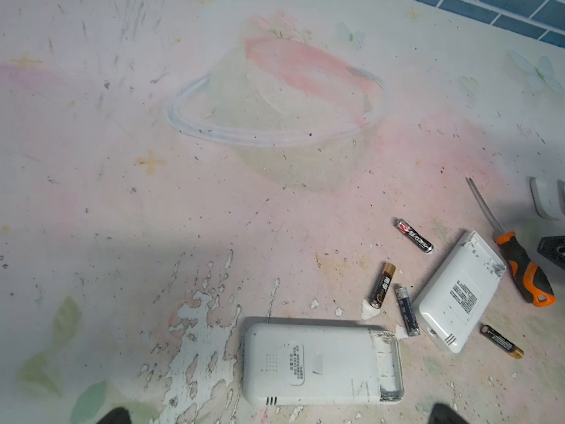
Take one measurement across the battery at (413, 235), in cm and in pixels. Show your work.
Actual size ≈ 4.7 cm
Endpoints: (396, 221), (432, 251)
Size in pixels = √((432 - 396)² + (251 - 221)²) = 47 px
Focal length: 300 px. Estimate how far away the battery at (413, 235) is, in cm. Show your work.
Distance = focal length · actual size / size in pixels = 300 · 4.7 / 47 = 30.0 cm
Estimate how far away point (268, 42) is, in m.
0.36
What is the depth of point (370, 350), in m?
0.25
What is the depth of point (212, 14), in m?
0.35
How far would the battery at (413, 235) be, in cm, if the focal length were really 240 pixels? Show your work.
Distance = focal length · actual size / size in pixels = 240 · 4.7 / 47 = 24.0 cm
